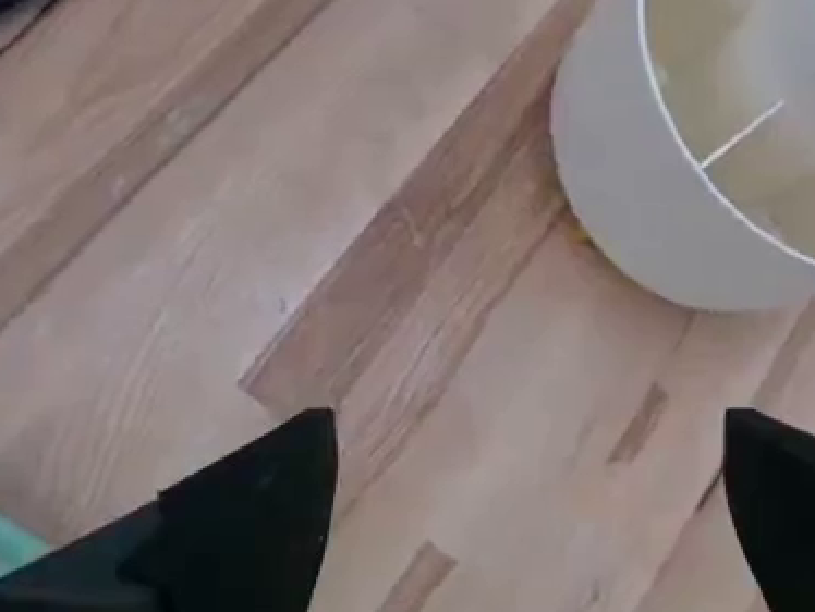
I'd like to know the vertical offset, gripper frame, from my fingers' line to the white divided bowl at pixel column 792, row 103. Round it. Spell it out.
up by five centimetres

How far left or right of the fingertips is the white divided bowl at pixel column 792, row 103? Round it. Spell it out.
right by nine centimetres

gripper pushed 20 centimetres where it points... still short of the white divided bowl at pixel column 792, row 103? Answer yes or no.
no

